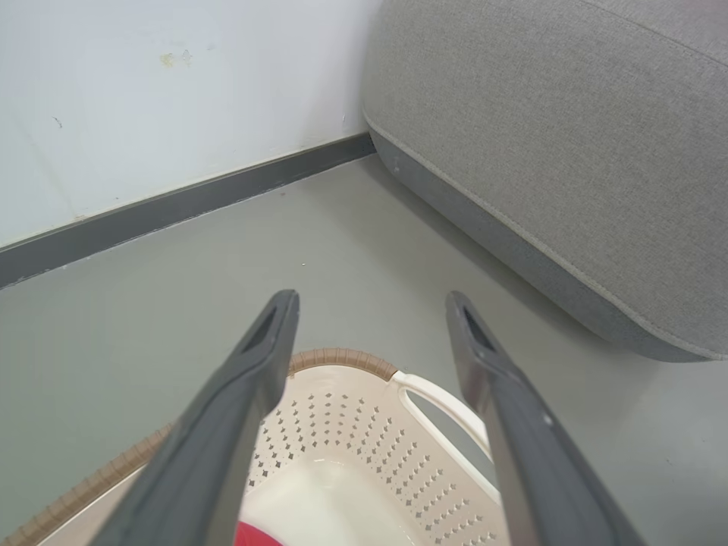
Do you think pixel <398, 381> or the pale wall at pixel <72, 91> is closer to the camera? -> pixel <398, 381>
